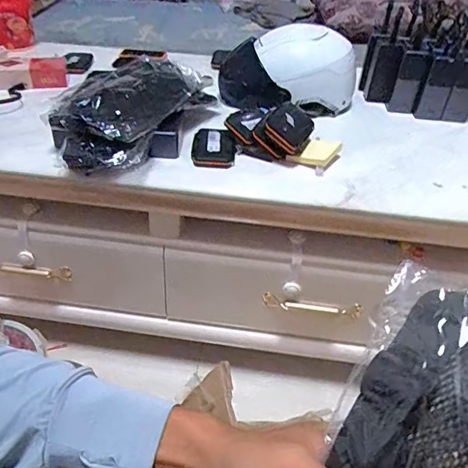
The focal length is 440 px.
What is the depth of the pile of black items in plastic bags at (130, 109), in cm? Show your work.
Endpoints: (58, 150), (205, 77)
Physical span ≈ 31.3 cm
Span in pixels = √((205 − 58)² + (150 − 77)²) = 164 px
Depth = focal length × physical span / span in pixels = 440 × 31.3 / 164 = 84.0 cm
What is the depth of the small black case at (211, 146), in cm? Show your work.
Endpoints: (191, 149), (236, 149)
Physical span ≈ 8.5 cm
Span in pixels = 236 − 191 = 45 px
Depth = focal length × physical span / span in pixels = 440 × 8.5 / 45 = 83.1 cm
